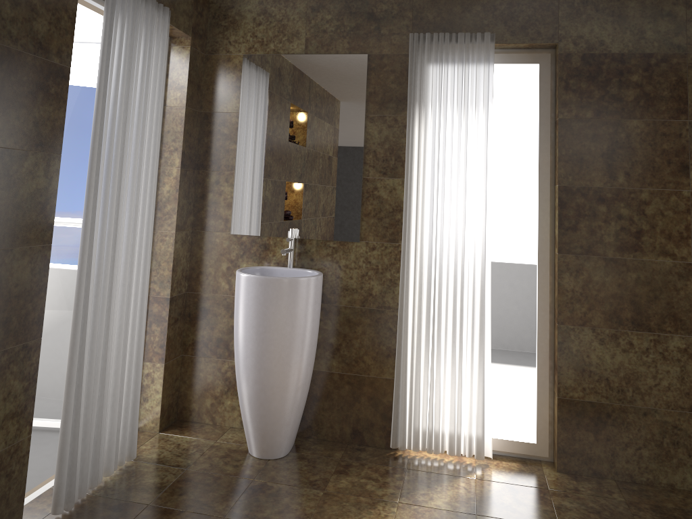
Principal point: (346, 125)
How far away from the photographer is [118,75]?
8.66 feet

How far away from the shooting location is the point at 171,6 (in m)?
3.19

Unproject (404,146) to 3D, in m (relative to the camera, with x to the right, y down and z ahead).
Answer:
(0.33, 0.12, 3.28)

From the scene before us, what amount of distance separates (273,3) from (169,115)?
91cm

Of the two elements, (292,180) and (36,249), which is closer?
(36,249)

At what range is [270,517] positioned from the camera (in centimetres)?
238

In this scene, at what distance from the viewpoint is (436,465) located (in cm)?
292

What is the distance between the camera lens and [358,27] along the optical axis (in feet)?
11.2

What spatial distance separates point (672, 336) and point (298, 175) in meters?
2.09

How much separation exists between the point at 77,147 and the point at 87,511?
182 centimetres

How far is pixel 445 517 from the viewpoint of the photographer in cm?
245

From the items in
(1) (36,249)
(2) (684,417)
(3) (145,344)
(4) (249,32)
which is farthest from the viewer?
(4) (249,32)

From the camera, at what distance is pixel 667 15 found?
3086mm

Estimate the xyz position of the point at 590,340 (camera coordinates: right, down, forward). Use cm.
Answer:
(124, 109, 296)

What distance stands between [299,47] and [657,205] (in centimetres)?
212

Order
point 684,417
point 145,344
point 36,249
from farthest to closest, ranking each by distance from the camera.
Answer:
point 145,344
point 684,417
point 36,249

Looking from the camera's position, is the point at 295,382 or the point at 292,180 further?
the point at 292,180

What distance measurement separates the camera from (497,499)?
8.61 ft

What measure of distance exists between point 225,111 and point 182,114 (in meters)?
0.27

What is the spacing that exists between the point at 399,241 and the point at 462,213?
38 centimetres

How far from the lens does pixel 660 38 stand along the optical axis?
3.08 m

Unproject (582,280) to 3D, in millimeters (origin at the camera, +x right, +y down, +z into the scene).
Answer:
(1215, 797, 3005)

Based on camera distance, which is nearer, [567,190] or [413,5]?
[567,190]
